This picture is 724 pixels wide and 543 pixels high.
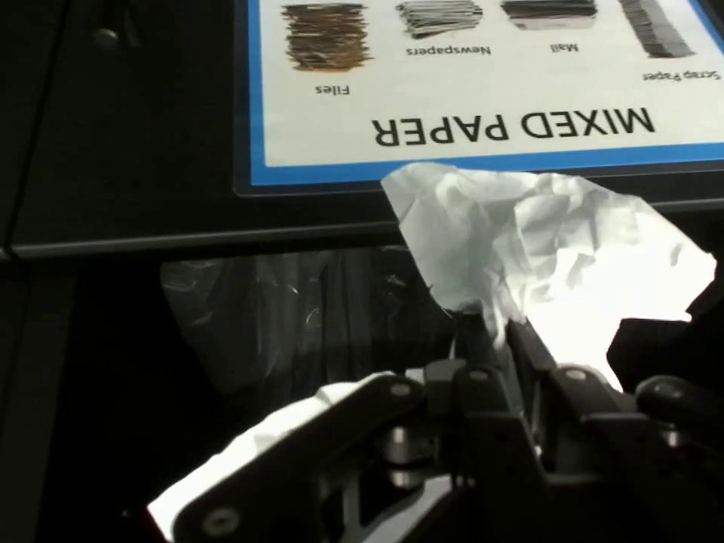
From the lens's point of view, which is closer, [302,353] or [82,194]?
[82,194]

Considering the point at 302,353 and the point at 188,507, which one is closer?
the point at 188,507

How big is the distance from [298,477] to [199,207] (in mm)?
178

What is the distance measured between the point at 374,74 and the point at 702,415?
23.9 centimetres

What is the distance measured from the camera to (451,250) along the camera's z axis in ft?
0.55

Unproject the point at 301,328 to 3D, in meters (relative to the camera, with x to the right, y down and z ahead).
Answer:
(-0.063, 0.060, 0.587)

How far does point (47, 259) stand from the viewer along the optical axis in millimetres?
242

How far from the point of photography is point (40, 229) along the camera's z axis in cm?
24.1

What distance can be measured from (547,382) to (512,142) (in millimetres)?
174

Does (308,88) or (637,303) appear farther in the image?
(308,88)

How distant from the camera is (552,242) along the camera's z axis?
0.536 ft

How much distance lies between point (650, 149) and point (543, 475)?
24.0 cm

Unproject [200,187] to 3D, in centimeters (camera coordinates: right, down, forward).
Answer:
(-7.2, -3.8, 25.4)

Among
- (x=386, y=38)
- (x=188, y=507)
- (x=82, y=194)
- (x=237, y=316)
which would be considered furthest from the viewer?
(x=237, y=316)

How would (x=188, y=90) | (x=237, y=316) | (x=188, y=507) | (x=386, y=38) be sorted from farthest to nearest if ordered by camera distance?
(x=237, y=316) → (x=386, y=38) → (x=188, y=90) → (x=188, y=507)

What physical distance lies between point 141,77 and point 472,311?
0.22 metres

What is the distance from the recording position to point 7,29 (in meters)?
0.30

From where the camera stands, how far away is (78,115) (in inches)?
10.74

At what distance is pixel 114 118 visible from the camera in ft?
0.90

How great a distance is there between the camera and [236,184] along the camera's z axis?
0.26m

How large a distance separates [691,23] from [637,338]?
10.98 inches

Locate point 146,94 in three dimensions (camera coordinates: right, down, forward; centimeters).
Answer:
(-10.6, -8.8, 28.2)

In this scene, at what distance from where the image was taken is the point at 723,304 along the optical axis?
417 millimetres
